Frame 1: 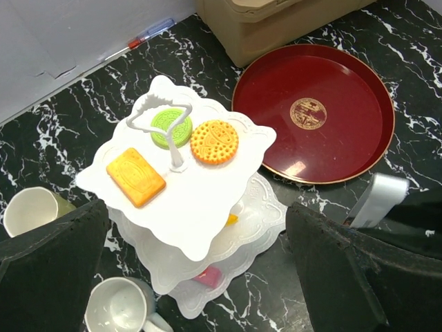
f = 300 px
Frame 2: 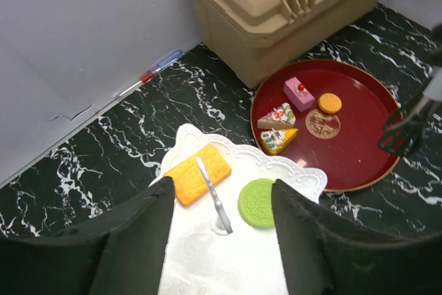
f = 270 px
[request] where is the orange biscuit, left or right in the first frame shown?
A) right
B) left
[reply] B) left
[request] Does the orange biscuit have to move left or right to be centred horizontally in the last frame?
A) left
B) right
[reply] A) left
